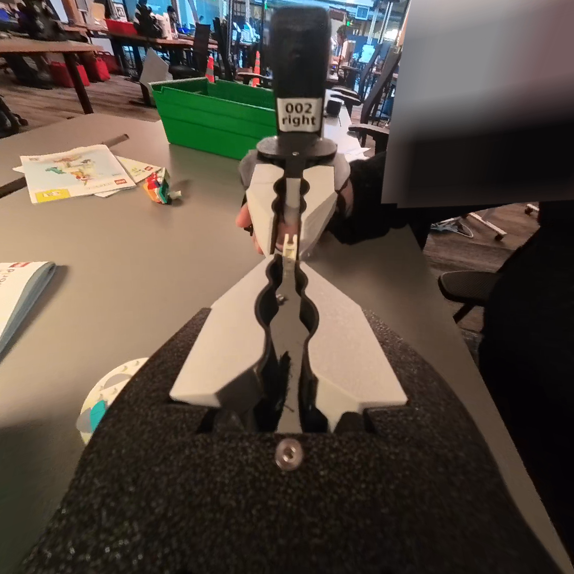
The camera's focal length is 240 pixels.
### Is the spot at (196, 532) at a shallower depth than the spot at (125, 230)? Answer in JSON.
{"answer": true}

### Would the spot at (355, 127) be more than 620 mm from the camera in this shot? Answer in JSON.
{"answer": true}

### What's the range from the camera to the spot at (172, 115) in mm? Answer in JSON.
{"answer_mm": 486}

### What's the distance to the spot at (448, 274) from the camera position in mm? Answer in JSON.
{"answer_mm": 476}

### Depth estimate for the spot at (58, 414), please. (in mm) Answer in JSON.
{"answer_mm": 159}

